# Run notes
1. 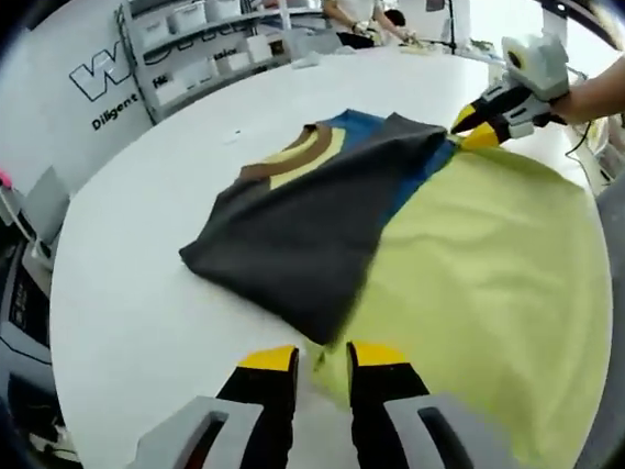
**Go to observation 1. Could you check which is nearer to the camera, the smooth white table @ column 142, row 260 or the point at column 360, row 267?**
The point at column 360, row 267.

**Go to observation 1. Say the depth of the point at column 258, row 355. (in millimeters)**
88 mm.

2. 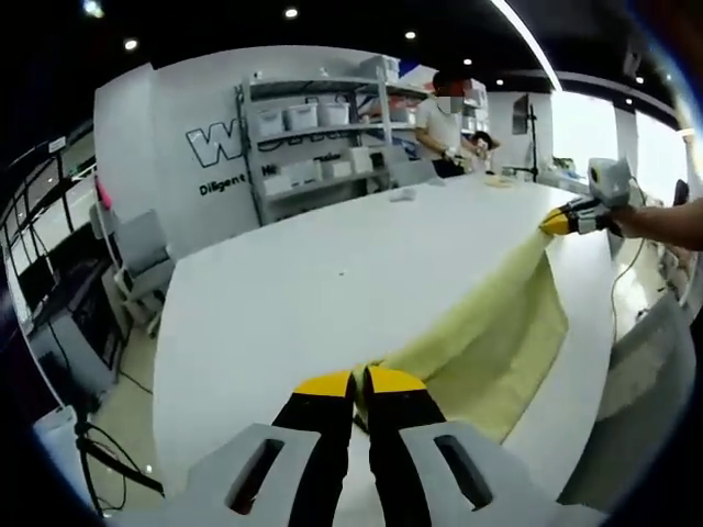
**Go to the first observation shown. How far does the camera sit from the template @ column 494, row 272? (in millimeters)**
133 mm.

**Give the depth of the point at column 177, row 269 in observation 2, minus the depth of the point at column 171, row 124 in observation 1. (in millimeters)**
126 mm.

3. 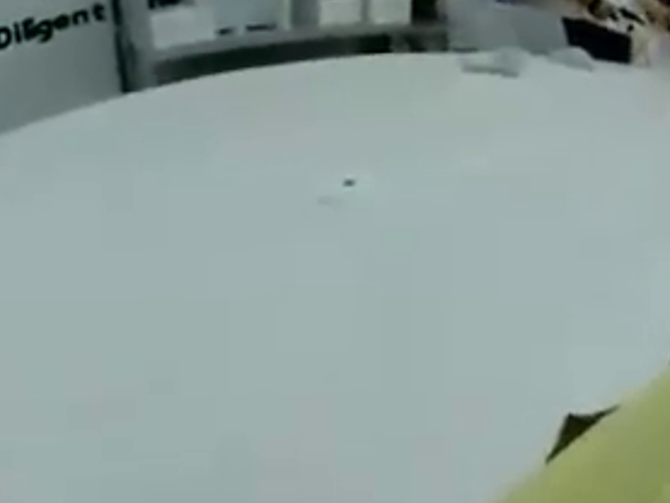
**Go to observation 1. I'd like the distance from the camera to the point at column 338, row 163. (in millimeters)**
207 mm.

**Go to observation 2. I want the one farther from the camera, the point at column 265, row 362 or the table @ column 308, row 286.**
The table @ column 308, row 286.

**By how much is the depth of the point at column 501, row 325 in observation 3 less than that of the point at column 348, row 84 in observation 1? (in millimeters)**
244 mm.

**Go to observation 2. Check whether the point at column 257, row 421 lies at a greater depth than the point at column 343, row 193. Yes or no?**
No.

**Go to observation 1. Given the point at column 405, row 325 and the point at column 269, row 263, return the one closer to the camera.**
The point at column 405, row 325.

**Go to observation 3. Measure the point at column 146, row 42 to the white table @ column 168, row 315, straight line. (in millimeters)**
1828 mm.

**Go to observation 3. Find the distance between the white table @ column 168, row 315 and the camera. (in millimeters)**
262 mm.

